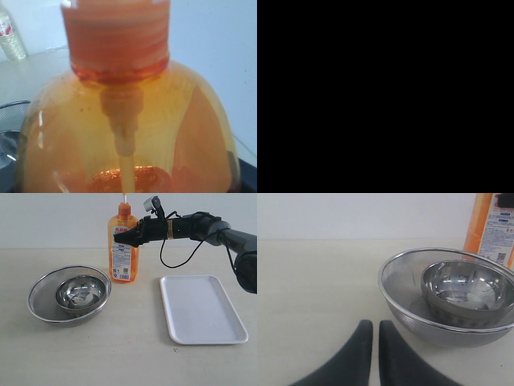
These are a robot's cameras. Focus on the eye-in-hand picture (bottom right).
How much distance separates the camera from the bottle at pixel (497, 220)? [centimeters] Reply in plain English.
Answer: 42.3 cm from the camera.
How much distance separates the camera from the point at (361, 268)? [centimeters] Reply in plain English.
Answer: 53.2 cm from the camera.
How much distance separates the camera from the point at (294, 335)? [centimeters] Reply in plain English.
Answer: 36.3 cm from the camera.
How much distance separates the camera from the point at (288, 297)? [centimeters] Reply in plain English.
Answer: 43.7 cm from the camera.
